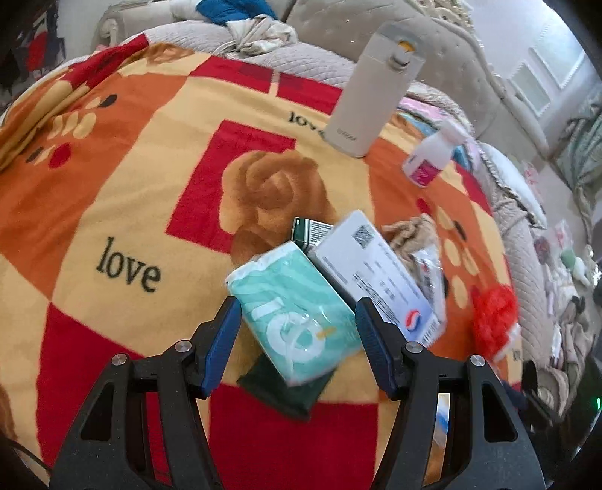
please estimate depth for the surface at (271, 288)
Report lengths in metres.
Close to 0.129 metres.
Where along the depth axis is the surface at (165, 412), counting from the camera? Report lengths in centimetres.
I'd estimate 4.5 centimetres.
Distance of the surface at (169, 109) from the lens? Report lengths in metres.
Roughly 0.206 metres.
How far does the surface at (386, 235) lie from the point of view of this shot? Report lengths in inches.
It's about 8.2 inches away.
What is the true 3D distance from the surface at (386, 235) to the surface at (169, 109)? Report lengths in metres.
Approximately 0.278 metres.
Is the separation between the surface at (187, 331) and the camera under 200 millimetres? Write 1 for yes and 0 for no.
1
